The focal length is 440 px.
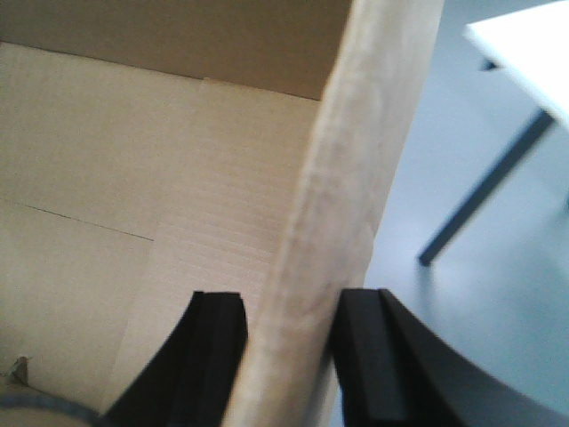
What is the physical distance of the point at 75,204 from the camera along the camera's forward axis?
340mm

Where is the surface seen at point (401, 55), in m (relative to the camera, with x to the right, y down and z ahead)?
(0.030, -0.036, 0.112)

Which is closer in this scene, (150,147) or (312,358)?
(312,358)

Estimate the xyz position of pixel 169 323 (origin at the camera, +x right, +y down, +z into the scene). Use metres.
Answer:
(-0.080, 0.087, 0.303)

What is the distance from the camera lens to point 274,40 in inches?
9.97

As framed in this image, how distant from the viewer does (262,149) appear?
317 millimetres

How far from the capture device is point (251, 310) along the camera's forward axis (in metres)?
0.317

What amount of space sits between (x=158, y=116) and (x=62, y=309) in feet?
0.525

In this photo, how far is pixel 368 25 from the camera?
8.9 centimetres

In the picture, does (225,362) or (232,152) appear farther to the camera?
(232,152)

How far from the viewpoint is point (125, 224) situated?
1.073ft

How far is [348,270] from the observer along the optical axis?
0.116 m

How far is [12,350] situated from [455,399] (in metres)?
0.351

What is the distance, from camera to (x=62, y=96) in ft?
1.153

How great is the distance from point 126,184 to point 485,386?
11.88 inches

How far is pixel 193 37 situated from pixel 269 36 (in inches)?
2.27

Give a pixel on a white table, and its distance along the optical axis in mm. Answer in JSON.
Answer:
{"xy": [524, 45], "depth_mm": 855}
